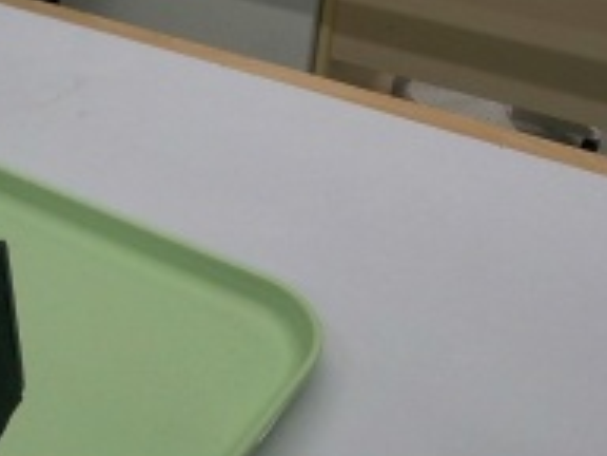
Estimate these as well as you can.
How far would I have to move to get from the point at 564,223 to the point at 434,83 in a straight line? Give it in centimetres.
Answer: Looks like 117.0 cm.
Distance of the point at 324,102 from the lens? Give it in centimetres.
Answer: The point at 324,102 sits about 44.8 cm away.
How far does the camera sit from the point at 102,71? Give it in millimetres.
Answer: The camera is 448 mm from the point at 102,71.
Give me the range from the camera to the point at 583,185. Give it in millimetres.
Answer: The camera is 386 mm from the point at 583,185.
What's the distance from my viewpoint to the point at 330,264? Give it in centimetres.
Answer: Around 28.2 cm.
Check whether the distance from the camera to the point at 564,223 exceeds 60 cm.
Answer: No
